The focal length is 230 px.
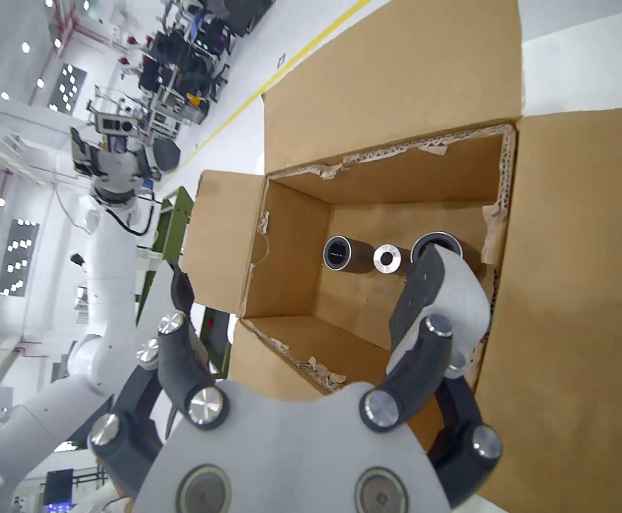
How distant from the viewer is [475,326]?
7.3cm

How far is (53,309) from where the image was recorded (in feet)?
15.248

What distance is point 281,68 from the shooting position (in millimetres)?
2100

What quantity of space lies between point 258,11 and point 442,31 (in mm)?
3974

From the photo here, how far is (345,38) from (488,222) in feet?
0.748

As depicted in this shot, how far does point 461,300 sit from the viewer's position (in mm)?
75

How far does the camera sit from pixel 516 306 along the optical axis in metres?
0.121

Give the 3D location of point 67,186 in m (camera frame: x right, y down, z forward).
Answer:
(-5.458, -1.428, 5.037)

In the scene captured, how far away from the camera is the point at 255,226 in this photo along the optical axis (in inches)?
14.19

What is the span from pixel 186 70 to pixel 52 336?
602.5 cm

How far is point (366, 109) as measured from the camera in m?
0.212

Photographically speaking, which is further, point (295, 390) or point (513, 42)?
point (295, 390)

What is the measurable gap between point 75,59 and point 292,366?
8200 millimetres

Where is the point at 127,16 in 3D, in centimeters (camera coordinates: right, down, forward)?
(-380.8, -506.3, 444.8)

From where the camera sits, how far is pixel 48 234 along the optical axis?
186.93 inches

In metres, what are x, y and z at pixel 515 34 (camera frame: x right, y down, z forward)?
(0.132, -0.132, 0.121)

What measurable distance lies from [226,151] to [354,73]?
9.762 feet

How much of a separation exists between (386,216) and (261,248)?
20.5 centimetres

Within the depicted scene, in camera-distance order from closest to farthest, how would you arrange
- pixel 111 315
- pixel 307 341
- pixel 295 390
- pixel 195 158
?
pixel 295 390 → pixel 307 341 → pixel 111 315 → pixel 195 158

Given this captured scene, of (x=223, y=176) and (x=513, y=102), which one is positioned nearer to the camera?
(x=513, y=102)

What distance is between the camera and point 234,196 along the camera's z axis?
37.1 centimetres

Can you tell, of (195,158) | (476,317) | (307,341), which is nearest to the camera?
(476,317)

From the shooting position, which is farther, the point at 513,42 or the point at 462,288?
the point at 513,42
